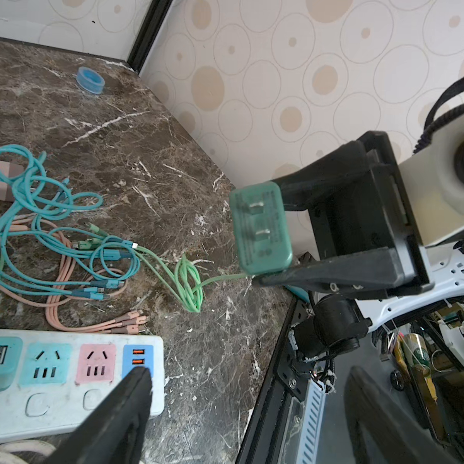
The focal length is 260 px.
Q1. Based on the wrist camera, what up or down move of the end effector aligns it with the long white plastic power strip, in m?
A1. Down by 0.123 m.

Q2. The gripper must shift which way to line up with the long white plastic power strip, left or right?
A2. Left.

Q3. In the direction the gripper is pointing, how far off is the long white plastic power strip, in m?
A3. 0.061 m.

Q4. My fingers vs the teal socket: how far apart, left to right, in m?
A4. Left by 0.181 m.

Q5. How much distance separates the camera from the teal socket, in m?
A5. 0.236 m.

